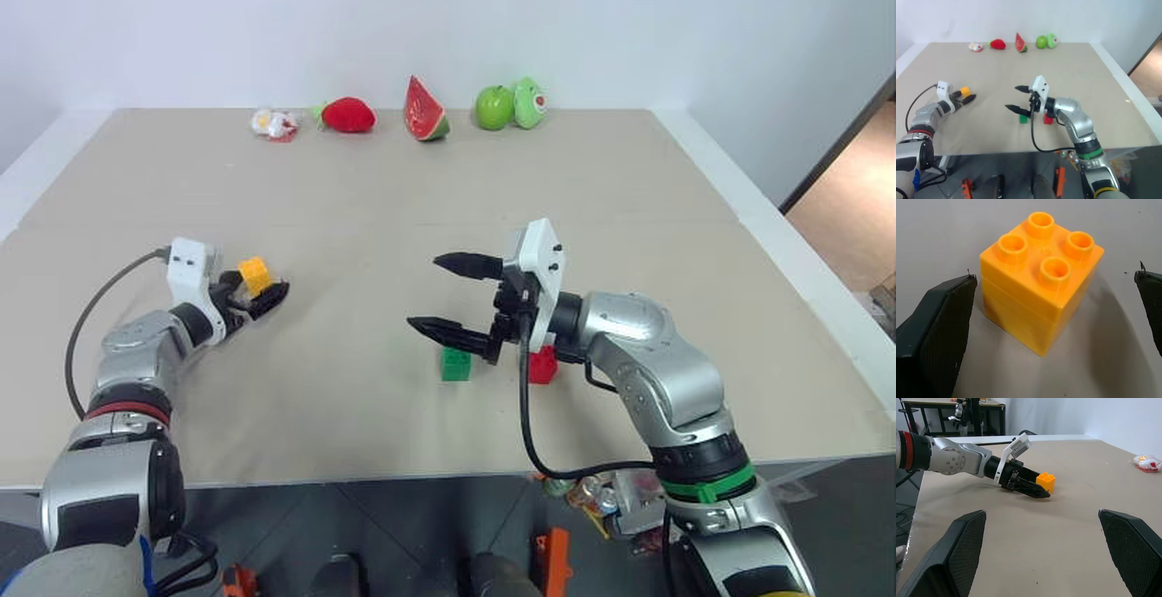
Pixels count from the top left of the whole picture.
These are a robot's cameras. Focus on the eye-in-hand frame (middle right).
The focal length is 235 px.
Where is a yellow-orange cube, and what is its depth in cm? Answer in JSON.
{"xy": [1040, 280], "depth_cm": 7.5}
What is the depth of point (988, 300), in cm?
9.3
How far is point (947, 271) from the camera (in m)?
0.115
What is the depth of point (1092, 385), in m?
0.089
